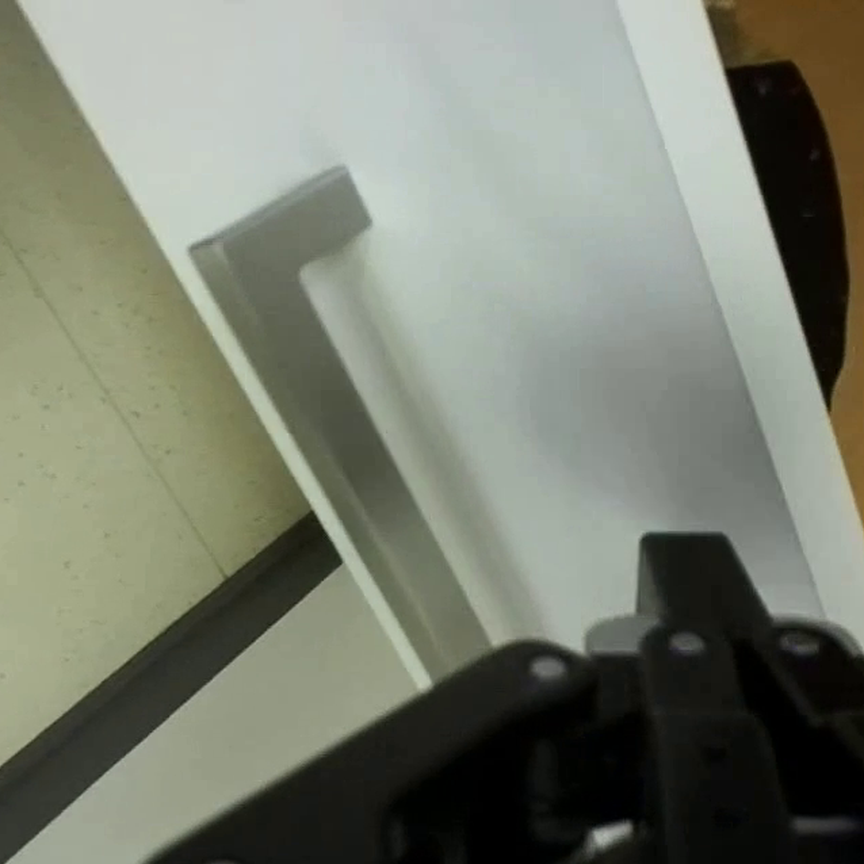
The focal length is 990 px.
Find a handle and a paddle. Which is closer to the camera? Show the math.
Handle: at (351, 452), depth ≈ 20.0 cm
Paddle: at (803, 216), depth ≈ 38.2 cm
Depths: 20.0 < 38.2
Closer to the camera: handle
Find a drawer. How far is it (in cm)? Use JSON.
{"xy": [764, 313], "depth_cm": 16.1}
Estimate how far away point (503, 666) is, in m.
0.120
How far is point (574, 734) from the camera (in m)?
0.120
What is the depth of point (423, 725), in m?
0.109
